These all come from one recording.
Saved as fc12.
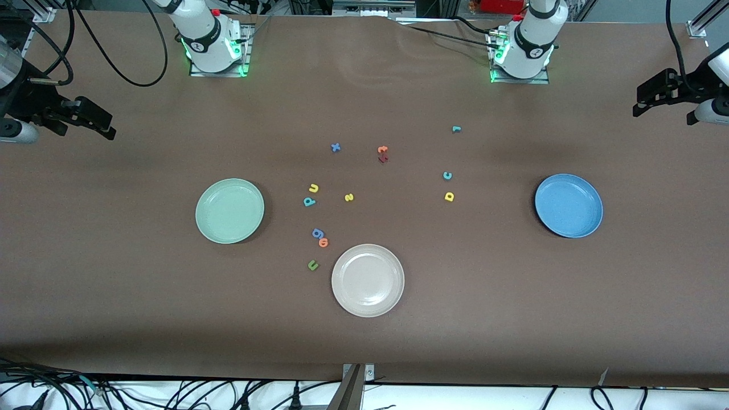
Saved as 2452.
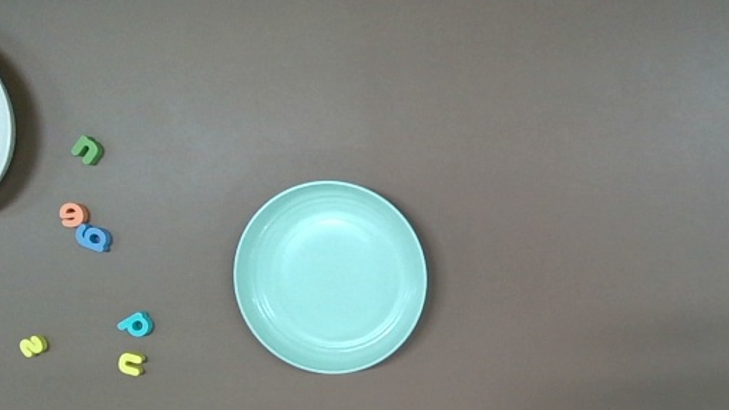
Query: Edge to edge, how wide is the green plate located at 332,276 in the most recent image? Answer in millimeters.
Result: ~199 millimeters
